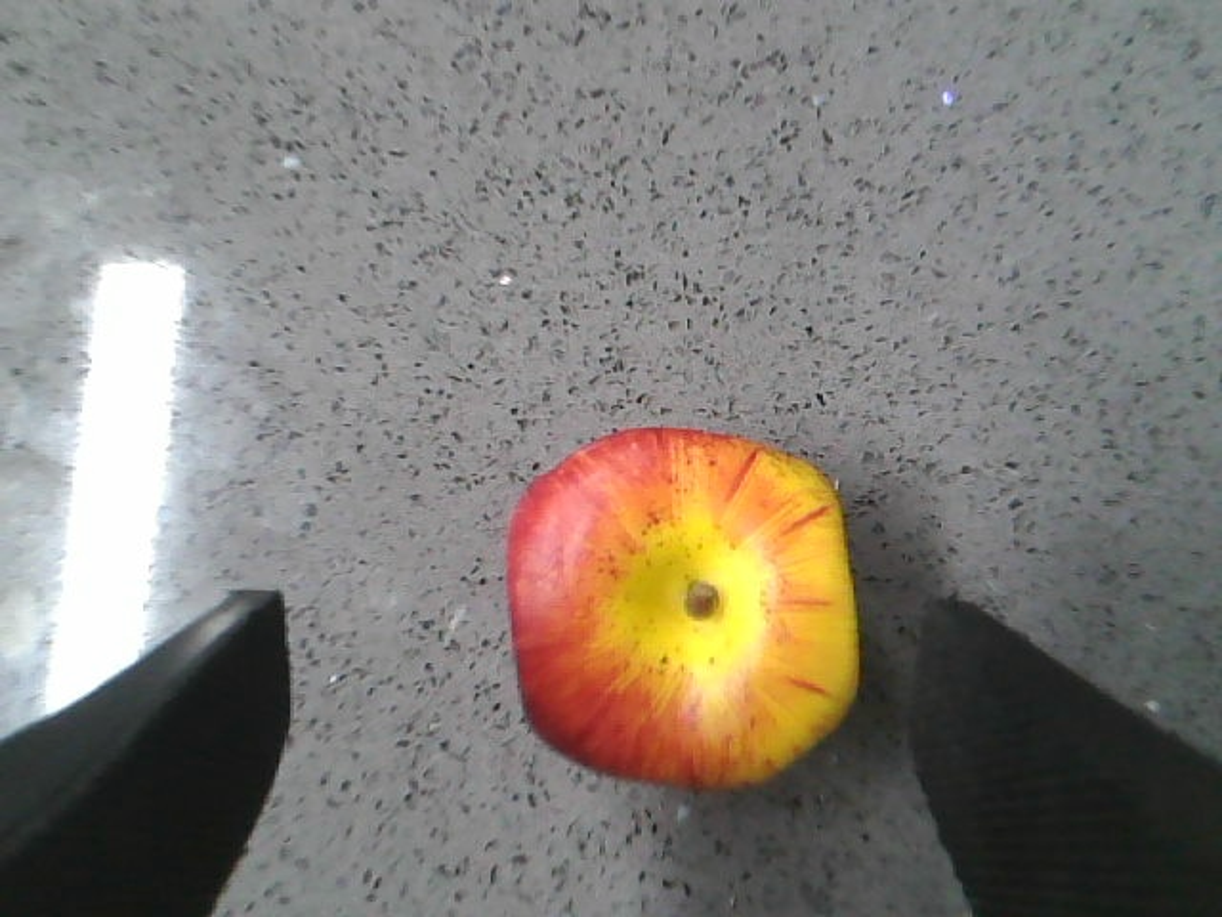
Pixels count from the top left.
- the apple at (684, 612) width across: 6cm
